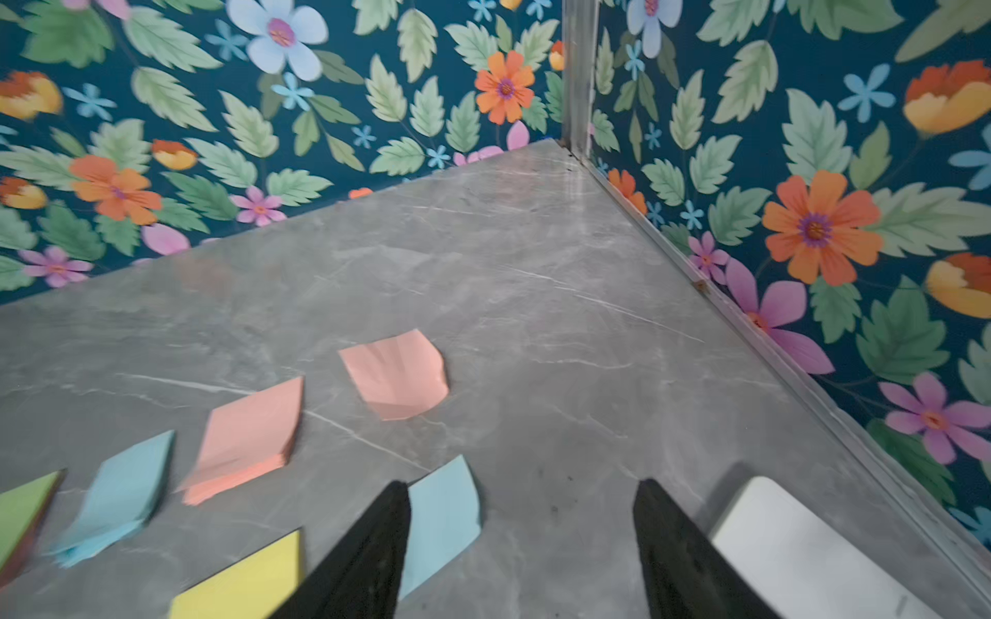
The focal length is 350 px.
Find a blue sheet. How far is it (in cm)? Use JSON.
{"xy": [129, 484], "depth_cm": 26.8}
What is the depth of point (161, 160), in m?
0.414
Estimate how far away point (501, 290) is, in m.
0.356
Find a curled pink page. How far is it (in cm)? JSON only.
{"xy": [397, 366], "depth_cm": 30.8}
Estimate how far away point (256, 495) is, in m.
0.259
